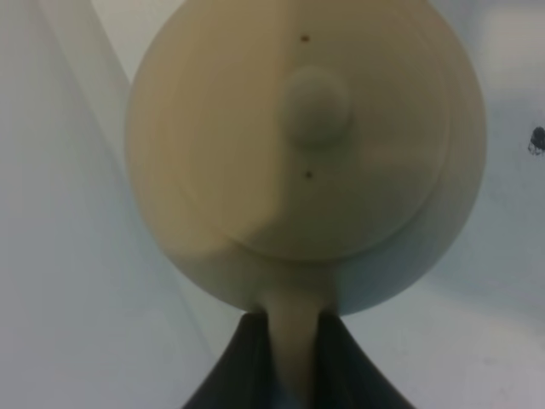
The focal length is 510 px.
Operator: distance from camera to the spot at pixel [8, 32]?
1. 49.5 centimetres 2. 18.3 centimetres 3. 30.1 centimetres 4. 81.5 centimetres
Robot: 3.
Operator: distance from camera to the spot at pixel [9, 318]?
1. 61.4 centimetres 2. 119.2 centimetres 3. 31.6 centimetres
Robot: 3.
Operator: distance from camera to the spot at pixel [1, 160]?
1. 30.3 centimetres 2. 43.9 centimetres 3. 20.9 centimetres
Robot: 1.
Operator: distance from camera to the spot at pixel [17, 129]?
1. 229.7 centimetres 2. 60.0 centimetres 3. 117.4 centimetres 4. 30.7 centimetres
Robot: 4.
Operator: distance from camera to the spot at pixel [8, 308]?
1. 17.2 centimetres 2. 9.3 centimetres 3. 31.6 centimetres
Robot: 3.
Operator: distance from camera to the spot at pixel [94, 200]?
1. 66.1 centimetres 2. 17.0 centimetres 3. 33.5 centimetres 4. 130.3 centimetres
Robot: 3.
